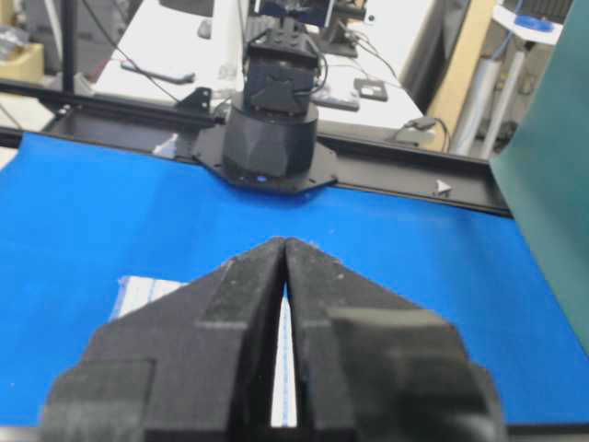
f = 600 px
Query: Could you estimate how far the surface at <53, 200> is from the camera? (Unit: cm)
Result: 59.6 cm.
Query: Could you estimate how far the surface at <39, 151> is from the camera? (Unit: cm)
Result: 67.5 cm.
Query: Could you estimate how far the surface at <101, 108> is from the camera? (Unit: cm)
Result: 79.7 cm.
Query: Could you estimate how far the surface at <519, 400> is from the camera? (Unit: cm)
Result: 45.8 cm.
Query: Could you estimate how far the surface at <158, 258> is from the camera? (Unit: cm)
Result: 52.7 cm.
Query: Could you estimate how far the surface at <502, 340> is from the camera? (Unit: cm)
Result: 51.6 cm.
